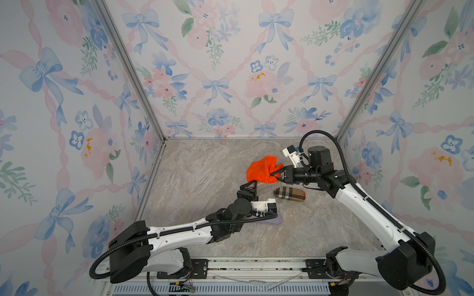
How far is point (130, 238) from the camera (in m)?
0.44
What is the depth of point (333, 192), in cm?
55.9
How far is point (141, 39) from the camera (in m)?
0.81
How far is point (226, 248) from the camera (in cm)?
81.1
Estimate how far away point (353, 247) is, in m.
0.82
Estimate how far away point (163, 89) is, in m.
1.00
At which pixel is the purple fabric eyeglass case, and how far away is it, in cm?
(278, 220), 85.4 cm
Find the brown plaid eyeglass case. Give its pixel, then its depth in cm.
(291, 193), 94.0 cm
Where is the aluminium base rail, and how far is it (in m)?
(260, 276), 0.745 m
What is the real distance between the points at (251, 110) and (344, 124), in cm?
59.2
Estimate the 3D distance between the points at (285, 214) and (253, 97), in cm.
65.2
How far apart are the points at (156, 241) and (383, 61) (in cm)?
115.3
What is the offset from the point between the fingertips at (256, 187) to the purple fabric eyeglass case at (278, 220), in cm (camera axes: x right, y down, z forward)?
11.0, 17.2, 9.4
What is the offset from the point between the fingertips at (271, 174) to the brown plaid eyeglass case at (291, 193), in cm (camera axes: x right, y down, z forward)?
13.7, 11.6, 19.8
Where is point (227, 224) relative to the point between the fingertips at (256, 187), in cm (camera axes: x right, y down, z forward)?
-10.9, 9.4, -16.9
